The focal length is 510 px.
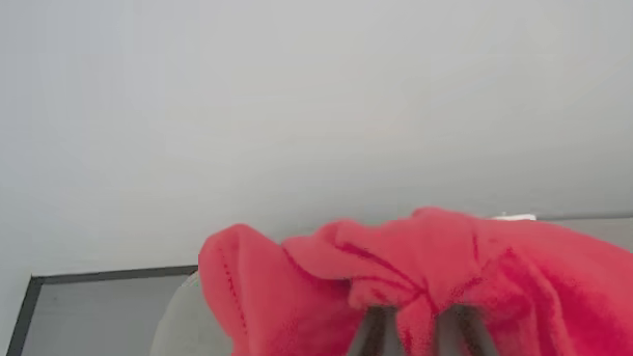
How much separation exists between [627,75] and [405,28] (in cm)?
24.8

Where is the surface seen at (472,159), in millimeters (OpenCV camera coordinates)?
(199, -26, 640)

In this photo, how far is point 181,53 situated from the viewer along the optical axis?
1.818 feet

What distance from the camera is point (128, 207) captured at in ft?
2.581

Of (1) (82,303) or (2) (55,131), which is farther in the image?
(1) (82,303)

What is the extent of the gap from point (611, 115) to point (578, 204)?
0.193 m

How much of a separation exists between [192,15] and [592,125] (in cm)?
44.5

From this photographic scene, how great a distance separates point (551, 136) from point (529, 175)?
3.13 inches

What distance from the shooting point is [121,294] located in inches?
37.72

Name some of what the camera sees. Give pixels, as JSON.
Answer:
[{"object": "red T-shirt", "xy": [575, 343]}]

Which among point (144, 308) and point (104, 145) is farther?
point (144, 308)

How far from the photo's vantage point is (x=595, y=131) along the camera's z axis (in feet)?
1.902

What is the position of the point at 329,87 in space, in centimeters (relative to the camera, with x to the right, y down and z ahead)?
(1.6, -9.5, 57.0)

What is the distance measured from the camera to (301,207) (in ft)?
2.495

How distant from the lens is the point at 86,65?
579 millimetres

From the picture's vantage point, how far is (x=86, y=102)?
0.623 meters

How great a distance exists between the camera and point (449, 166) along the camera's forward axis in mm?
658

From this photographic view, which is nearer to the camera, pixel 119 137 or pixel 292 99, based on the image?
pixel 292 99
